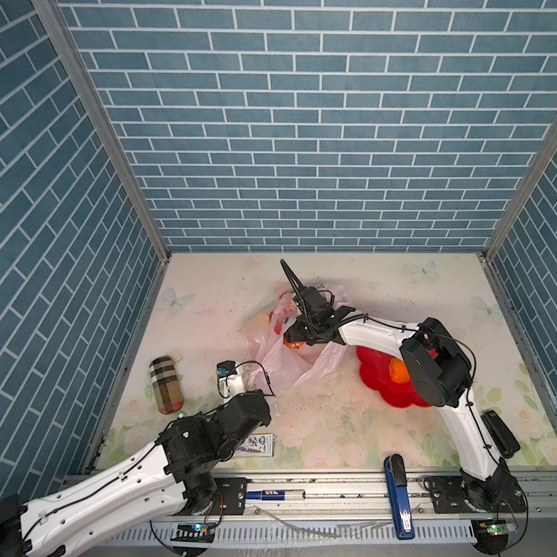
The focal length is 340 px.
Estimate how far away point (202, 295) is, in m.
1.117
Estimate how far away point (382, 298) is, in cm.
111.2
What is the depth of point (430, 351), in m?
0.634
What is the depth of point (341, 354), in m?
0.837
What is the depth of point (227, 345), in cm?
100.3
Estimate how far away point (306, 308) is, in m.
0.790
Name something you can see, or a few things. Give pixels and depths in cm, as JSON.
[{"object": "blue black stapler", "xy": [395, 460], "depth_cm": 75.8}]
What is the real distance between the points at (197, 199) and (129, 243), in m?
0.245
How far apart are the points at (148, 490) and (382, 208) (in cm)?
95.2
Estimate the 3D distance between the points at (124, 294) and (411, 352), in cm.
85.8
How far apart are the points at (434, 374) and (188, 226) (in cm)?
94.6
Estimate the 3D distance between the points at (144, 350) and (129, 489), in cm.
56.4
